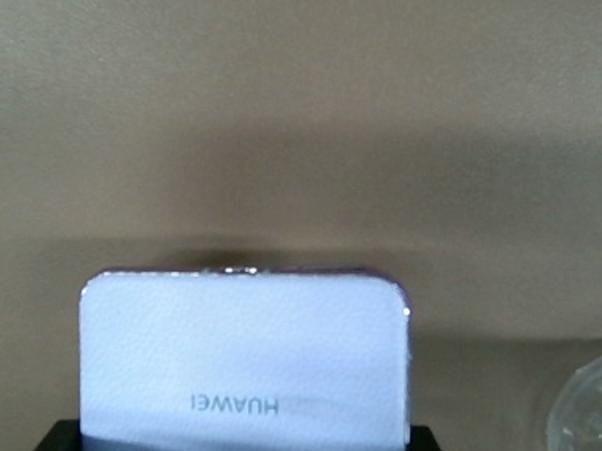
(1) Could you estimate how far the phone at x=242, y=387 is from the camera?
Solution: 0.137 meters.
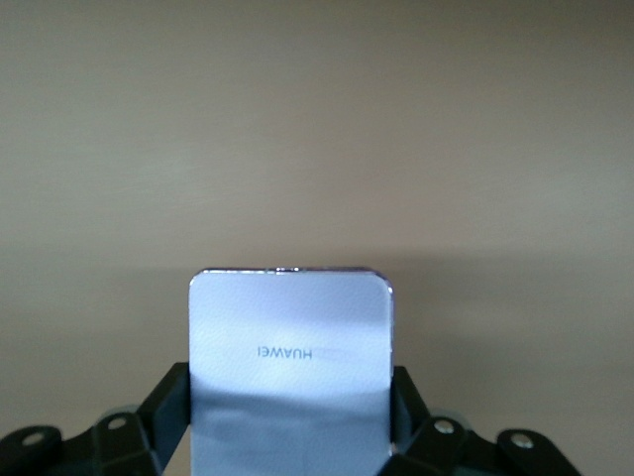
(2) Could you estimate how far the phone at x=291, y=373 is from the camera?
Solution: 0.136 meters.
